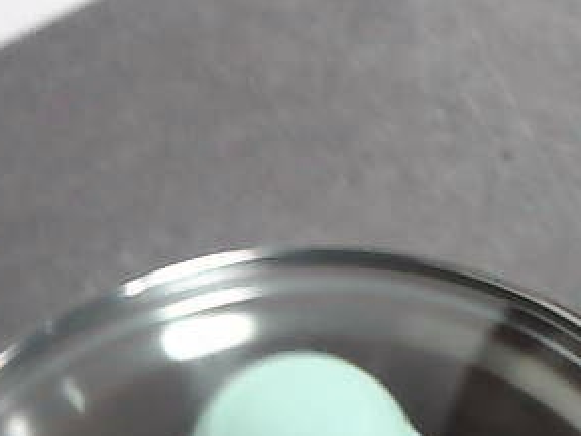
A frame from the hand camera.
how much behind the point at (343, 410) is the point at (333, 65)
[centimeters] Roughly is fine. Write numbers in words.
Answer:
forty centimetres
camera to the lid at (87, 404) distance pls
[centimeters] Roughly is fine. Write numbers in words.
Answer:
twenty centimetres
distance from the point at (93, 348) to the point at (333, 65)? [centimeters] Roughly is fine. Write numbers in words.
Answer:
thirty-six centimetres
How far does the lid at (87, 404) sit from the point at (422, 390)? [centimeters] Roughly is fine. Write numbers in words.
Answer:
seven centimetres
